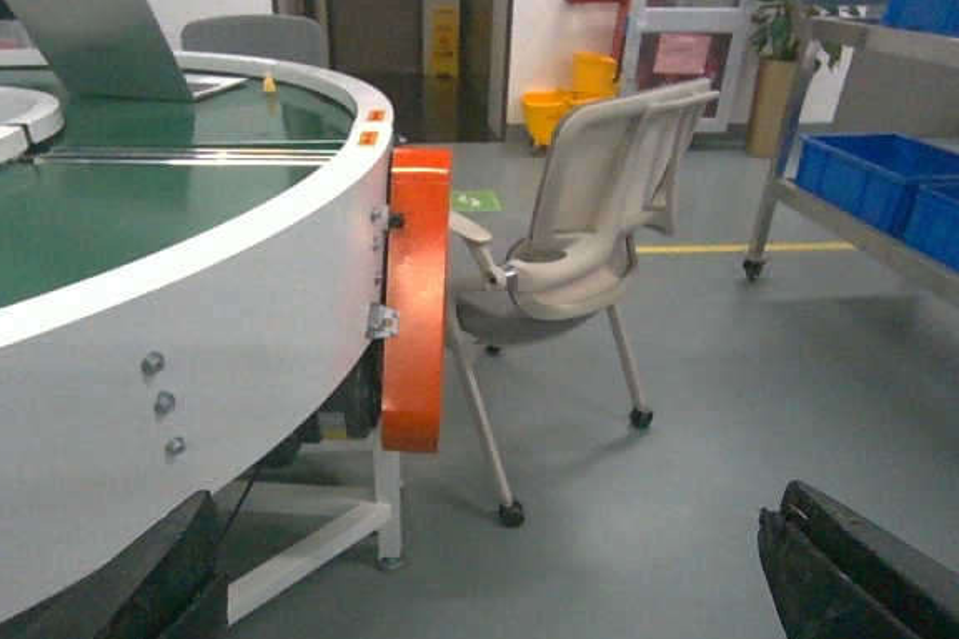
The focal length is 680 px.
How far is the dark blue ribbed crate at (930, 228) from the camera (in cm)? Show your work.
Real size ≈ 17.9 cm
Edges: (930, 185), (930, 255)
Size in the image = 255 − 185 = 70 px
Distance = focal length × real size / size in the image = 680 × 17.9 / 70 = 173.9 cm
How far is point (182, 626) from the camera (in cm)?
8.7
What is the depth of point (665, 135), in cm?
119.7
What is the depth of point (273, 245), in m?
0.650
